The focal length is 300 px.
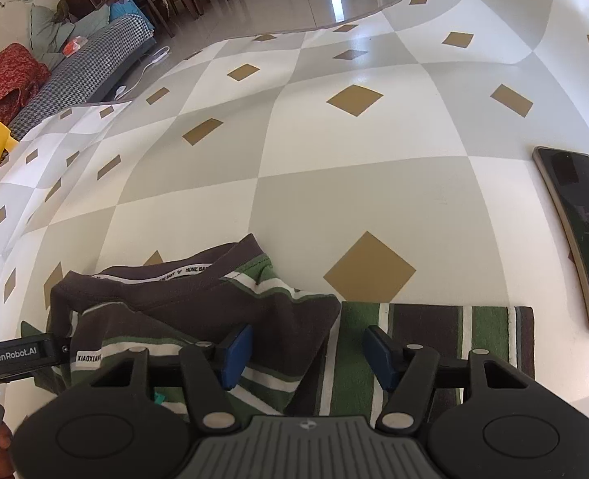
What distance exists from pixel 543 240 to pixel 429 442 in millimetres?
187

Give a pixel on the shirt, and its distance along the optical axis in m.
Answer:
[207,302], 0.174 m

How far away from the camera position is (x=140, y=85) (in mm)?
1320

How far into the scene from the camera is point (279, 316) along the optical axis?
0.154 meters

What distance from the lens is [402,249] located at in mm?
185

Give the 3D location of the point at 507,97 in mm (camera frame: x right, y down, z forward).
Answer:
(223, -157, 240)

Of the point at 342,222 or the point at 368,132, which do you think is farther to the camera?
the point at 368,132

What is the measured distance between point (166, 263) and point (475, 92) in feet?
1.118

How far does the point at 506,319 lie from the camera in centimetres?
13.9

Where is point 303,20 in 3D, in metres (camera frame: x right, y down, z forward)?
(0.036, -1.173, 1.322)

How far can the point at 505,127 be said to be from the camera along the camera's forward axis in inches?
8.60

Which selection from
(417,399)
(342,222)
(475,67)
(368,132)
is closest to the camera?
(417,399)

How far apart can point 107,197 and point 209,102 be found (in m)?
0.203

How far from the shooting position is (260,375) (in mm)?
139

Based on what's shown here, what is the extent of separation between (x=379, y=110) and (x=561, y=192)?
0.177 meters

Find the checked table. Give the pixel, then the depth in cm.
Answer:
(345, 187), 22.4 cm

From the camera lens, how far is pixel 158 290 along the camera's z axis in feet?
0.616

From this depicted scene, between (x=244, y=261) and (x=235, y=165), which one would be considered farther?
(x=235, y=165)

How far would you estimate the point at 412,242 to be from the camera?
0.186 metres
